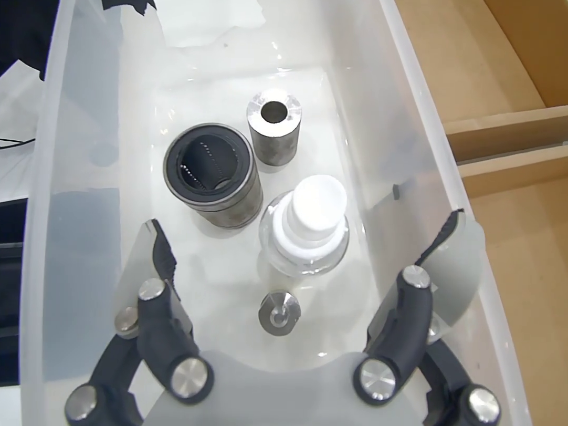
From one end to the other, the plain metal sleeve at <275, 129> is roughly 2.3 in.
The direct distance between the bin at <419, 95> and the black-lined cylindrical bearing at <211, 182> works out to 6.0 in.
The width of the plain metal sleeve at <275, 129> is 1.4 in.
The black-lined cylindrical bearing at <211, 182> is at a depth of 7.7 in.
